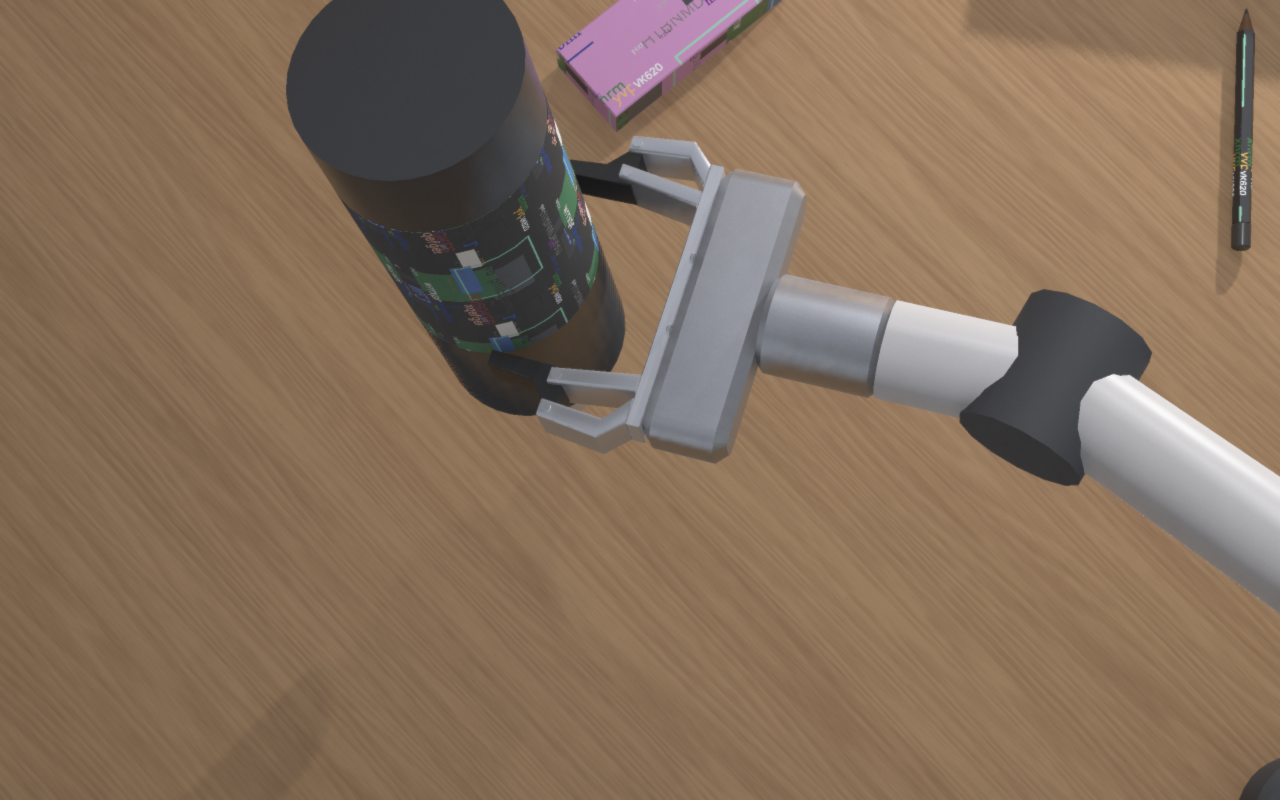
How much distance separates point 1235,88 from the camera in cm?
98.2

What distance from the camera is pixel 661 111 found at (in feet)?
3.237

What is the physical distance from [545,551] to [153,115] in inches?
13.34

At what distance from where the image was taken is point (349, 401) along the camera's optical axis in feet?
3.130

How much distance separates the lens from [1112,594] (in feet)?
3.057

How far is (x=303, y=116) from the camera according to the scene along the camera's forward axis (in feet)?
2.011

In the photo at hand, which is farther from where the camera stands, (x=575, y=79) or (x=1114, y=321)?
(x=575, y=79)

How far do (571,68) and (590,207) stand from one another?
0.078 meters

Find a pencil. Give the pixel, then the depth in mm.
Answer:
[1243, 136], 972 mm

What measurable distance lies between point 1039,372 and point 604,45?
39.0 cm

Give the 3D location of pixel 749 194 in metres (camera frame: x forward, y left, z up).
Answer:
(0.737, -0.047, 0.088)

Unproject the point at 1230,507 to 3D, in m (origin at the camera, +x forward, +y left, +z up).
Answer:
(0.639, -0.219, -0.040)

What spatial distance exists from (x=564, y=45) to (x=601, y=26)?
24mm

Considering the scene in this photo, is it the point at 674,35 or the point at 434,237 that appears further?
the point at 674,35

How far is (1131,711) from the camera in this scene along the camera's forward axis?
0.919m

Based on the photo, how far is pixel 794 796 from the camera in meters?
0.911

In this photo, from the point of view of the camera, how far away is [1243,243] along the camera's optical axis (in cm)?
95.9

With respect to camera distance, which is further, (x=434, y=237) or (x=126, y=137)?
(x=126, y=137)
